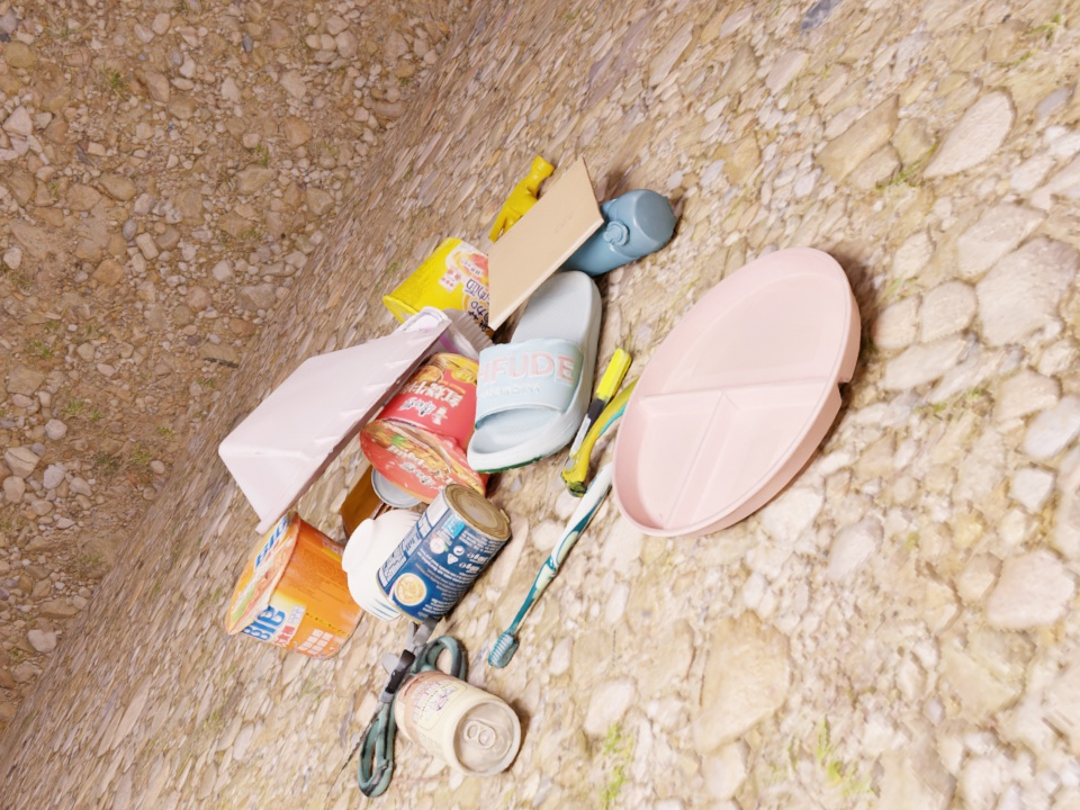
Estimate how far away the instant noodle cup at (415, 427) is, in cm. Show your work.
Edge pixels: (431, 355), (431, 501)
True size across the line of sight ≈ 14.6 cm
Size in the image = 501 − 355 = 146 px
Focal length ≈ 1030 px
Depth = focal length × true size / size in the image = 1030 × 14.6 / 146 = 103.0 cm
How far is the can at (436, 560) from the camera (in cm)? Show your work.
Edge pixels: (489, 500), (400, 610)
True size across the line of sight ≈ 12.9 cm
Size in the image = √((489 − 400)² + (610 − 500)²) = 141 px
Depth = focal length × true size / size in the image = 1030 × 12.9 / 141 = 94.2 cm
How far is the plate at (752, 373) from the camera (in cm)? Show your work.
Edge pixels: (845, 271), (631, 523)
True size across the line of sight ≈ 23.1 cm
Size in the image = √((845 − 631)² + (523 − 271)²) = 331 px
Depth = focal length × true size / size in the image = 1030 × 23.1 / 331 = 71.9 cm
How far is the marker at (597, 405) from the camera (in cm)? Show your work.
Edge pixels: (626, 350), (569, 460)
True size across the line of sight ≈ 10.7 cm
Size in the image = √((626 − 569)² + (460 − 350)²) = 124 px
Depth = focal length × true size / size in the image = 1030 × 10.7 / 124 = 88.9 cm
